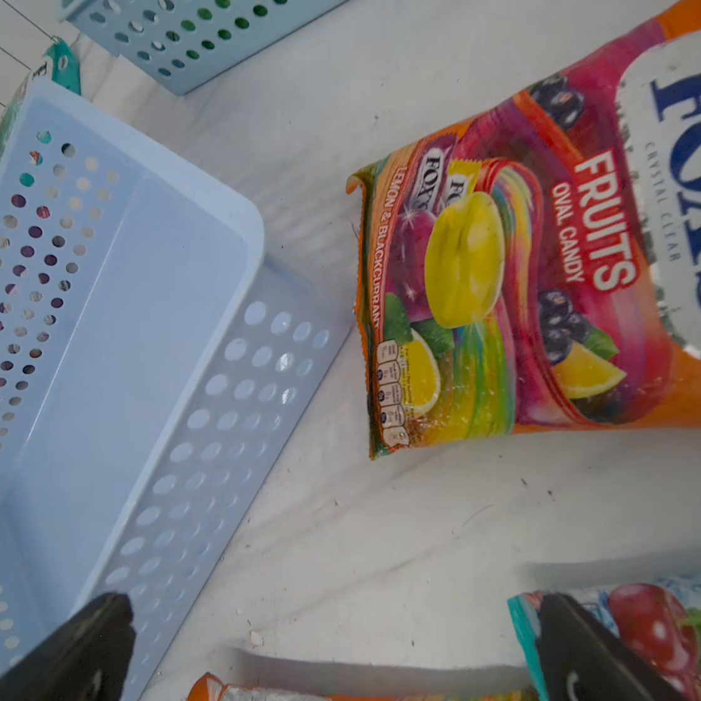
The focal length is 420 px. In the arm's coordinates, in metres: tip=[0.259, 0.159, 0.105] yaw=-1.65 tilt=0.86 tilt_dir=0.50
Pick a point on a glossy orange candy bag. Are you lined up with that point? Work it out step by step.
Glossy orange candy bag: at (599, 270)
Going straight down, the gripper lands at: (457, 557)
Offset right in the picture ~ 0.059 m
Offset up in the picture ~ 0.091 m
Picture right, in the arm's axes = (cos(yaw), sin(yaw)) = (cos(-1.65), sin(-1.65)) = (-0.079, -0.997)
Picture up, in the arm's axes = (-sin(yaw), cos(yaw)) = (0.997, -0.079)
Move = offset right * picture right + offset up * picture up = 0.059 * (-0.079, -0.997) + 0.091 * (0.997, -0.079) = (0.086, -0.066) m
New position = tip + move = (0.259, 0.159) + (0.086, -0.066) = (0.345, 0.093) m
Length of the move = sqrt(0.086**2 + (-0.066)**2) = 0.108 m
Lined up (within 0.02 m)? 0.108 >= 0.02, so no
